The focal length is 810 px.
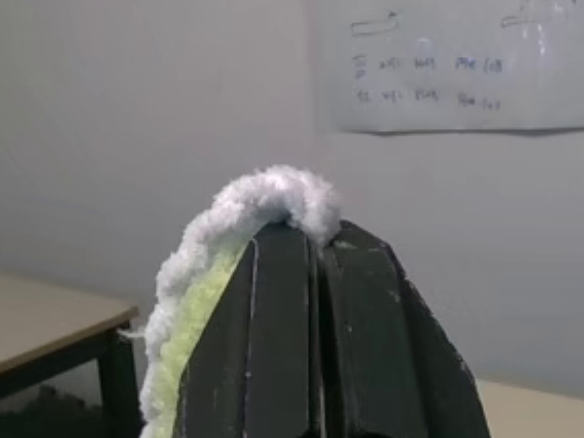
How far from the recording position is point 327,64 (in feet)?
5.003

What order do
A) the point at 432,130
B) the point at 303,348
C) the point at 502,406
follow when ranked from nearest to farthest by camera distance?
the point at 303,348 < the point at 502,406 < the point at 432,130

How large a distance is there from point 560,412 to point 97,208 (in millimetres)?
1300

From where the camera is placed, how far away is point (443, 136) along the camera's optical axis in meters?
1.429

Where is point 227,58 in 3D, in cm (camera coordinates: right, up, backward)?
(-13.6, 33.2, -165.8)

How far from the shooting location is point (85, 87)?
1915 millimetres

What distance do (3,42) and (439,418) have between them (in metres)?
2.182

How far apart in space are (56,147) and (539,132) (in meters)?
1.209

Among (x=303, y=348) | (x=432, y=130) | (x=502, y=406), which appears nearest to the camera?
(x=303, y=348)

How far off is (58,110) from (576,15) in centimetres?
125.4

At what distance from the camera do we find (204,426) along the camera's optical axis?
0.085 m

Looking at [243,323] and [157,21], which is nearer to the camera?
[243,323]

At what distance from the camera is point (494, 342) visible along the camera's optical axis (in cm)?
146.0

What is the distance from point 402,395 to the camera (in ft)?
0.287

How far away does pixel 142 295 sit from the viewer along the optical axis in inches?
76.60

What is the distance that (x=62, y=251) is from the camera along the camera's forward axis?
6.837ft

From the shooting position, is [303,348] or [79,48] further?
[79,48]

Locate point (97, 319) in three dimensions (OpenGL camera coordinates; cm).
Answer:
(-34.0, -17.5, -140.2)

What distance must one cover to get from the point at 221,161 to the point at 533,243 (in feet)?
2.190

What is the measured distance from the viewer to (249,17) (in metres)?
1.602

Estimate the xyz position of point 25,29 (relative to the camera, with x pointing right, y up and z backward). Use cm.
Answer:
(-68.4, 48.3, -200.0)

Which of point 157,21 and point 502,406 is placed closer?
point 502,406

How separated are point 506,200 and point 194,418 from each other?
1356mm
